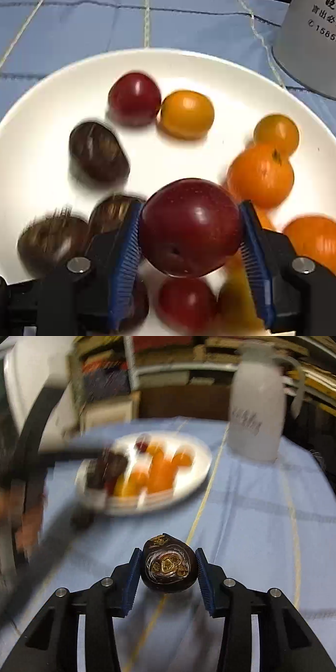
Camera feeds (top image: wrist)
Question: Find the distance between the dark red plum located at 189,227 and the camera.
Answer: 10.1 centimetres

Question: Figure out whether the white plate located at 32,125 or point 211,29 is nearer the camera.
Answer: the white plate located at 32,125

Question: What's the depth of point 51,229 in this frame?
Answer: 13.8 centimetres

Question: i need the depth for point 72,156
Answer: 17.6 centimetres

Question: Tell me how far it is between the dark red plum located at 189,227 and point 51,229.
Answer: 7.5 centimetres

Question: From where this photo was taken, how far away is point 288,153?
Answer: 21.3 centimetres

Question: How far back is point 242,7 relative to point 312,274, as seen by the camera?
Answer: 35.3 centimetres

